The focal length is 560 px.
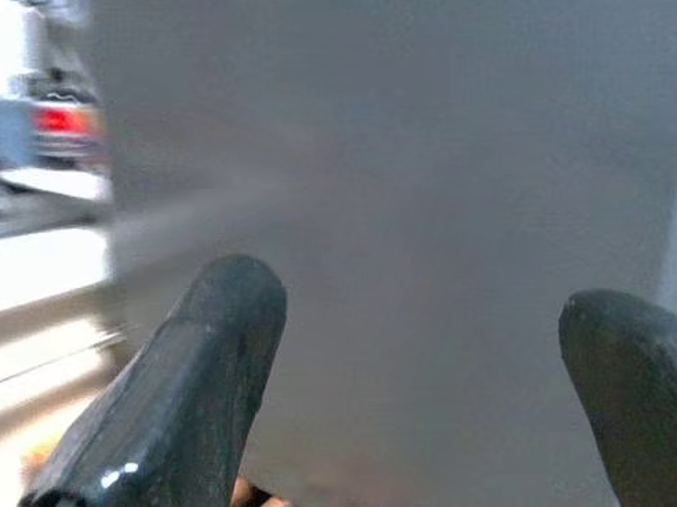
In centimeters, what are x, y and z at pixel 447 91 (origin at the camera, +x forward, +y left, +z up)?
(24.8, -4.9, 7.2)

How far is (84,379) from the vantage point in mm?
476

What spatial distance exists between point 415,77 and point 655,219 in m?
0.12

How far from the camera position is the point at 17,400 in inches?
17.10

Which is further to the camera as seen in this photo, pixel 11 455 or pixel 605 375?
pixel 11 455

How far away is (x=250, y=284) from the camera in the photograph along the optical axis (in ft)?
0.29

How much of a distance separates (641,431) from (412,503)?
0.30 metres

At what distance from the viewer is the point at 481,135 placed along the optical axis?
245mm

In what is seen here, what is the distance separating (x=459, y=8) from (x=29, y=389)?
0.41 metres

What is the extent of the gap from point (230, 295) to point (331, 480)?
326 mm

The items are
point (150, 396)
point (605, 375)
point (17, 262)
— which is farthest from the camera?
point (17, 262)

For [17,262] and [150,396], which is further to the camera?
[17,262]

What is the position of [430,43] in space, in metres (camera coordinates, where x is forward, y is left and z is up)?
(0.246, -0.041, 0.093)

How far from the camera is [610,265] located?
0.23 metres

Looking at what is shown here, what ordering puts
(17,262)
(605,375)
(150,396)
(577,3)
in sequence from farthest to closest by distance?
1. (17,262)
2. (577,3)
3. (605,375)
4. (150,396)

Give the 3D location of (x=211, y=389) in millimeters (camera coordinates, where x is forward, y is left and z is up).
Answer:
(67, 15, -16)

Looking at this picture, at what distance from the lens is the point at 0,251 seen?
1.425 ft

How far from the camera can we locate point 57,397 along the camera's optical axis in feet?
1.51

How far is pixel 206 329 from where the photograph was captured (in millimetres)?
72

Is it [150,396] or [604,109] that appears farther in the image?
[604,109]

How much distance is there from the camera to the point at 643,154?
21.2 centimetres

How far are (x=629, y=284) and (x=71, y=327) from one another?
40.6cm
